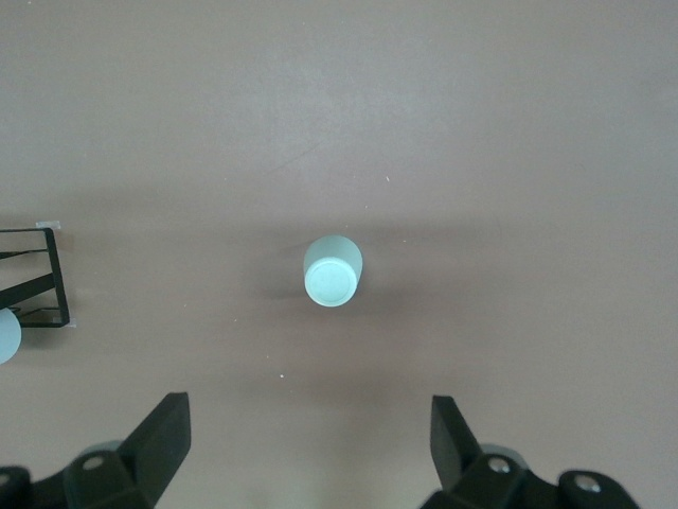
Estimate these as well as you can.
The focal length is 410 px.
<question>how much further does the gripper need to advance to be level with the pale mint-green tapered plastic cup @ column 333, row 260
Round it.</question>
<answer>roughly 28 centimetres</answer>
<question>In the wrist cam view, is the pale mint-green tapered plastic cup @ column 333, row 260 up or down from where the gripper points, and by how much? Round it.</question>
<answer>2 centimetres up</answer>
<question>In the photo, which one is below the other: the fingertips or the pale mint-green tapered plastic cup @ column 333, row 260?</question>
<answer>the fingertips</answer>
